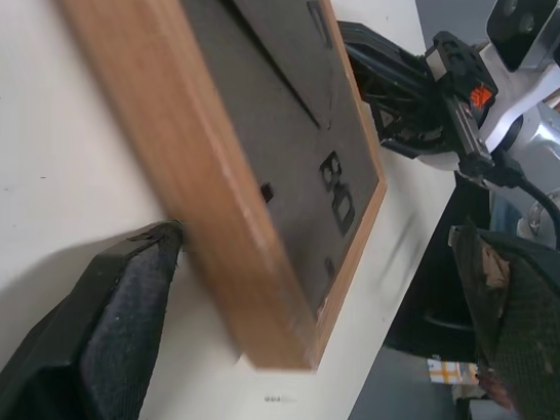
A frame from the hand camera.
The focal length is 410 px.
Between the spot at pixel (x=198, y=255) and the spot at pixel (x=529, y=57), the more distant from the lens is the spot at pixel (x=529, y=57).
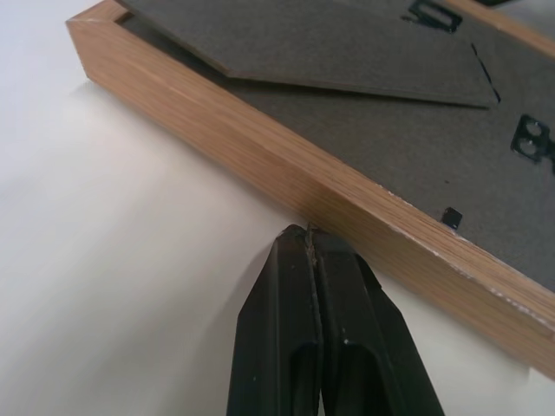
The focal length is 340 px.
Between the spot at pixel (x=107, y=302) and the spot at pixel (x=552, y=147), the more distant from the lens is the spot at pixel (x=552, y=147).
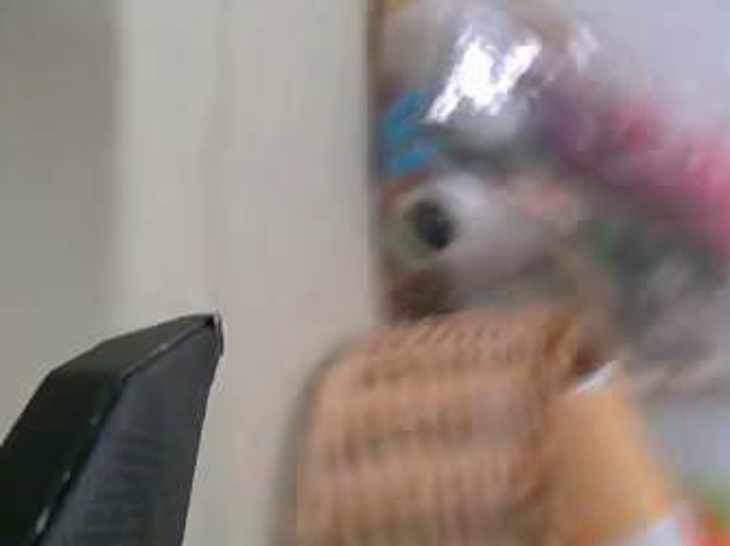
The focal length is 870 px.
Between the spot at pixel (x=530, y=418) and the spot at pixel (x=514, y=123), the more distant from the lens is the spot at pixel (x=514, y=123).
